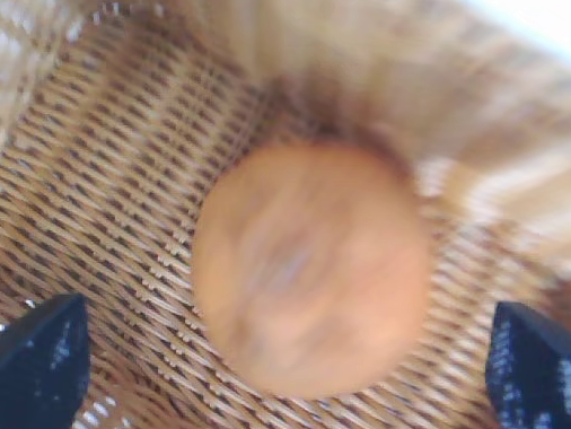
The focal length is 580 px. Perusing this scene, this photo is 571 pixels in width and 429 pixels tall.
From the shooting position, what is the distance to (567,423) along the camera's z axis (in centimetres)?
9.5

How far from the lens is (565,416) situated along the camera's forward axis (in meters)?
0.10

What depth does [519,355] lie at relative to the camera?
0.359ft

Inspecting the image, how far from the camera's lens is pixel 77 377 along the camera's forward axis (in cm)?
11.7

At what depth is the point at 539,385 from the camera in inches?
4.05

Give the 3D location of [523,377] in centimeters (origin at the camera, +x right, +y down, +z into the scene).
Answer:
(4.4, 3.0, 10.8)

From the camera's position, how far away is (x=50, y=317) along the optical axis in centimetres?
10.5

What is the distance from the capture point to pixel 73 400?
0.380 feet

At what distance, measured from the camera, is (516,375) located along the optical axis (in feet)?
0.36

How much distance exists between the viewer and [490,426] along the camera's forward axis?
0.821 ft
